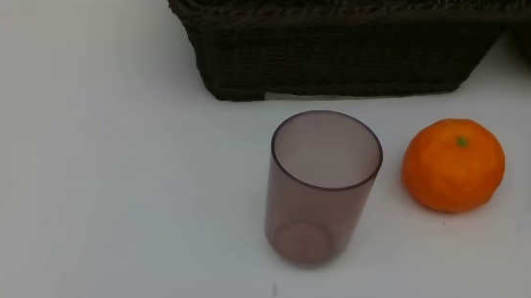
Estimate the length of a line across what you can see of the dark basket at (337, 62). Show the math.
Actual size ≈ 24.0 cm
Opposite edges: (193, 47), (490, 47)
Apparent size = 490 - 193 = 297 px
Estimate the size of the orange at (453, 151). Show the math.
Actual size ≈ 7.4 cm
Opposite edges: (453, 118), (453, 213)
Apparent size = 213 - 118 = 95 px
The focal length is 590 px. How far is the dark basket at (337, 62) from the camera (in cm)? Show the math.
Depth = focal length · actual size / apparent size = 590 · 24.0 / 297 = 47.7 cm
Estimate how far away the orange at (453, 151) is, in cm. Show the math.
Depth = focal length · actual size / apparent size = 590 · 7.4 / 95 = 46.0 cm
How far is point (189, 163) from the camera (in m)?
0.488
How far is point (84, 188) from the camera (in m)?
0.473
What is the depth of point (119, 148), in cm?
49.8
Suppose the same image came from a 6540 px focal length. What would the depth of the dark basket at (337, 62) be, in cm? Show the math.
Depth = focal length · actual size / apparent size = 6540 · 24.0 / 297 = 528.5 cm
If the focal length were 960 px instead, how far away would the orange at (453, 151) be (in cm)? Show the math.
Depth = focal length · actual size / apparent size = 960 · 7.4 / 95 = 74.8 cm
